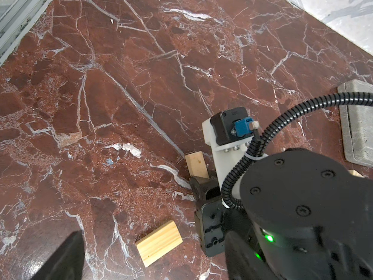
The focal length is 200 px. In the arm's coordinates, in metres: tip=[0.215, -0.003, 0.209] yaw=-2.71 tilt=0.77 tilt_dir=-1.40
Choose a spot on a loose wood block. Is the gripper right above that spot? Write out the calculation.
Loose wood block: at (159, 243)
Spot straight below the gripper: (119, 209)
Error right in the image ≈ 0.054 m
Error up in the image ≈ -0.041 m
Image right, in the arm's axes = (cos(yaw), sin(yaw)) = (cos(-2.71), sin(-2.71)) = (-0.908, -0.418)
Image up, in the arm's axes = (-sin(yaw), cos(yaw)) = (0.418, -0.908)
Move = error right * image right + error up * image up = 0.054 * (-0.908, -0.418) + (-0.041) * (0.418, -0.908) = (-0.066, 0.015) m
New position = tip + move = (0.215, -0.003) + (-0.066, 0.015) = (0.149, 0.012) m
Distance to move = sqrt((-0.066)^2 + 0.015^2) = 0.068 m
Lined up (within 0.02 m)? 0.068 >= 0.02, so no
